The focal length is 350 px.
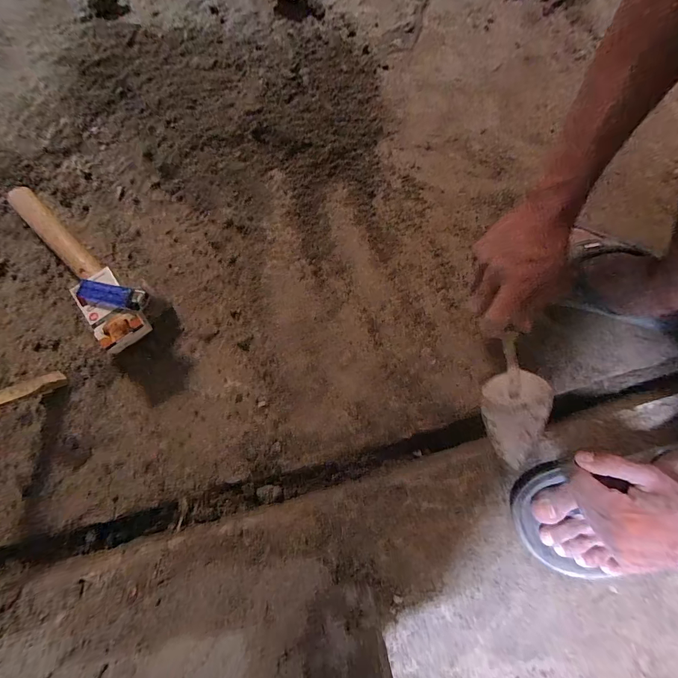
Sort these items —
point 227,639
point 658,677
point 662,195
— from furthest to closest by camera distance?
point 662,195
point 658,677
point 227,639

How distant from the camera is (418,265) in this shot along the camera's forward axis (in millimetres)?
476

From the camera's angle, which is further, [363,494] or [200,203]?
[200,203]

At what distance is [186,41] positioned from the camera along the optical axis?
21.30 inches

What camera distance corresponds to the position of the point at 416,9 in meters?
0.552

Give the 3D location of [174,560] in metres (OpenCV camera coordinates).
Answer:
(-0.186, 0.250, 0.390)

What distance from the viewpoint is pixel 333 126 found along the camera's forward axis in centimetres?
51.2

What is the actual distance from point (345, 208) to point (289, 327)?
0.191 metres

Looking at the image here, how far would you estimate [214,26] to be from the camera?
54.9 cm

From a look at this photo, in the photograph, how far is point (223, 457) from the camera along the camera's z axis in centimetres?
43.5

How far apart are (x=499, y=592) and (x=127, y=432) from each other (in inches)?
18.87

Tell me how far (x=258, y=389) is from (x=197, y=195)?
0.296 metres

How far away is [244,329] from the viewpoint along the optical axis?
46.6 cm

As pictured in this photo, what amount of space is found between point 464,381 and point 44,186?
2.162ft

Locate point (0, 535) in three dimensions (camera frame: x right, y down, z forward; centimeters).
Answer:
(-41.2, 23.9, 42.0)

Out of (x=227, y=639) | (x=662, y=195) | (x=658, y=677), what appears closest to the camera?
(x=227, y=639)

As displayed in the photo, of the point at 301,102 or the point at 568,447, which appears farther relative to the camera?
the point at 301,102

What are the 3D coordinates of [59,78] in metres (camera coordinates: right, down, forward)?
(-0.439, -0.410, 0.544)

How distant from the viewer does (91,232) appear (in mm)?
494

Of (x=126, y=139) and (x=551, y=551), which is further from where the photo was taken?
(x=126, y=139)

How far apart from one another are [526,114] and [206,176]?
487 mm

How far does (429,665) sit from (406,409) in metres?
0.266

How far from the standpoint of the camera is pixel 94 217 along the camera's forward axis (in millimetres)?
498
